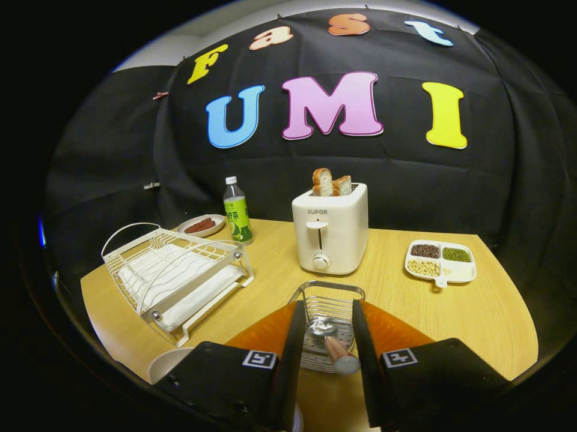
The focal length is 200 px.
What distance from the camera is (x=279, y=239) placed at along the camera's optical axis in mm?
565

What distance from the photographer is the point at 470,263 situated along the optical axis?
250mm

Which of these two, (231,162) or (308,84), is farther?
(231,162)

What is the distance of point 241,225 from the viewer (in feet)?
1.720

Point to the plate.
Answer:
[167, 362]

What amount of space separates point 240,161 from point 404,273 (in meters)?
0.729

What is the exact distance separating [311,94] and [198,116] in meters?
0.577

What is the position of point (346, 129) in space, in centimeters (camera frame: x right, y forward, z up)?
(17.3, 56.7, 32.7)

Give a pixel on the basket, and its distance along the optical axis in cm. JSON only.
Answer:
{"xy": [327, 312], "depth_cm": 26.1}

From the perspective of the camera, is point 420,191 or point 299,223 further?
point 420,191

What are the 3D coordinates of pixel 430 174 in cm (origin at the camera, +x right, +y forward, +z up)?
(45.1, 50.9, 16.4)

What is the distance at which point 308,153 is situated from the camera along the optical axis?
0.647m

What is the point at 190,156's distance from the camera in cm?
88.3

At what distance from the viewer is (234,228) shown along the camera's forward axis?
52.4 cm

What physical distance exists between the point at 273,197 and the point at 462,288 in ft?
2.246

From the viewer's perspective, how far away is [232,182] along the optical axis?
19.63 inches

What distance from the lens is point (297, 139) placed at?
642mm

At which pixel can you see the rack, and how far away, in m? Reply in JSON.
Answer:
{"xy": [174, 276], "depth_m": 0.396}

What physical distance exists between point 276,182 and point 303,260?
43.6 centimetres

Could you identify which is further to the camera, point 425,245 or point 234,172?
point 234,172

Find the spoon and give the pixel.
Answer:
(335, 350)
